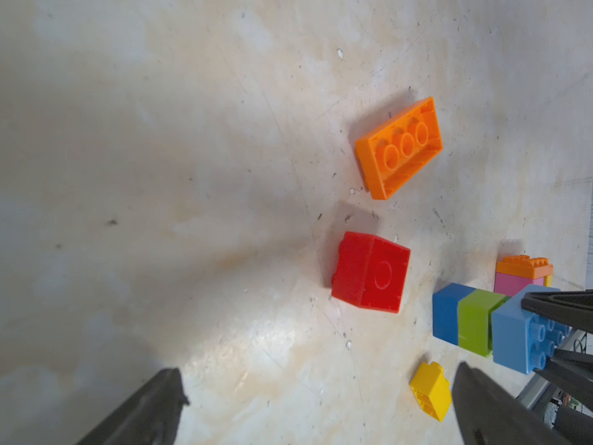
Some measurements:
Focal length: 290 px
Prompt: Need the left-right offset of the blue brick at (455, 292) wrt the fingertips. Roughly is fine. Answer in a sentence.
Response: I need to move sideways to line up with the blue brick at (455, 292), and the move is 0.10 m right.

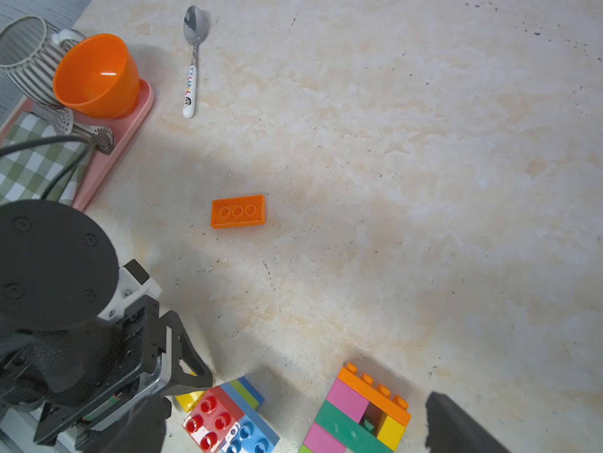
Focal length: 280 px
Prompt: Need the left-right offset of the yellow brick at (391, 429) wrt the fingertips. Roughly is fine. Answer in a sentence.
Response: I need to move sideways to line up with the yellow brick at (391, 429), and the move is 0.07 m right.

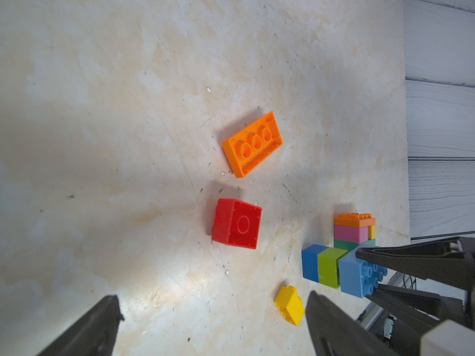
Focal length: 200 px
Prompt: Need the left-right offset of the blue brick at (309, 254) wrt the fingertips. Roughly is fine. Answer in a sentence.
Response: I need to move sideways to line up with the blue brick at (309, 254), and the move is 0.11 m right.

